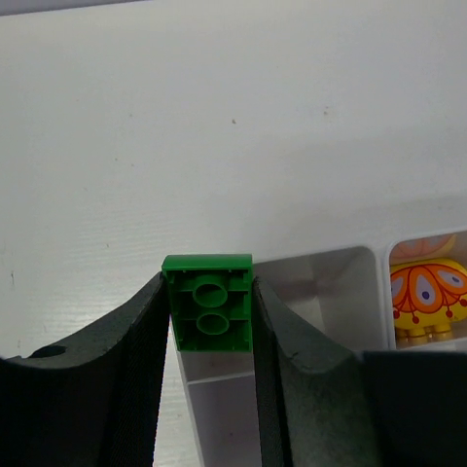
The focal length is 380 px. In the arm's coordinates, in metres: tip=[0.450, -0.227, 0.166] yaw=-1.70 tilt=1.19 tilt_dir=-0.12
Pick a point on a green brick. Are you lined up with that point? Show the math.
Green brick: at (209, 306)
Where the gripper would land if lowered vertically: (211, 281)
Offset right in the image ~ -0.001 m
Offset up in the image ~ -0.010 m
Image right, in the arm's axes = (cos(yaw), sin(yaw)) = (cos(-1.70), sin(-1.70)) = (-0.129, -0.992)
Image up, in the arm's axes = (-sin(yaw), cos(yaw)) = (0.992, -0.129)
Move = offset right * image right + offset up * image up = -0.001 * (-0.129, -0.992) + (-0.010) * (0.992, -0.129) = (-0.010, 0.002) m
Target = tip + move = (0.450, -0.227) + (-0.010, 0.002) = (0.440, -0.225) m
Distance to move = sqrt((-0.010)**2 + 0.002**2) = 0.010 m
Lined up (within 0.02 m)? 0.010 < 0.02, so yes
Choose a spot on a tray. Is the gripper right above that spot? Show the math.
Tray: at (373, 293)
Where the gripper would land if lowered vertically: (211, 281)
Offset right in the image ~ 0.074 m
Offset up in the image ~ 0.000 m
Image right, in the arm's axes = (cos(yaw), sin(yaw)) = (cos(-1.70), sin(-1.70)) = (-0.129, -0.992)
Image up, in the arm's axes = (-sin(yaw), cos(yaw)) = (0.992, -0.129)
Move = offset right * image right + offset up * image up = 0.074 * (-0.129, -0.992) + 0.000 * (0.992, -0.129) = (-0.010, -0.073) m
Target = tip + move = (0.450, -0.227) + (-0.010, -0.073) = (0.440, -0.300) m
Distance to move = sqrt((-0.010)**2 + (-0.073)**2) = 0.074 m
Lined up (within 0.02 m)? 0.074 >= 0.02, so no
